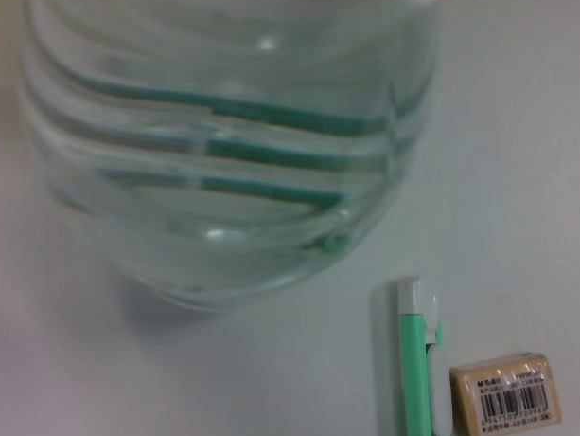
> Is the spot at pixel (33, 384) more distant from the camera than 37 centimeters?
no
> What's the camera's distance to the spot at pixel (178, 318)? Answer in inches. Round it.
roughly 6 inches
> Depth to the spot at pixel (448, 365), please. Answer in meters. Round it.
roughly 0.17 meters
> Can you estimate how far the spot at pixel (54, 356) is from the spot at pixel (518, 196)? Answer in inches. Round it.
roughly 6 inches
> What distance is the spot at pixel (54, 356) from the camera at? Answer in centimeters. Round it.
roughly 15 centimeters
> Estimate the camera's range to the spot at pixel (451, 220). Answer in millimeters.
roughly 185 millimeters
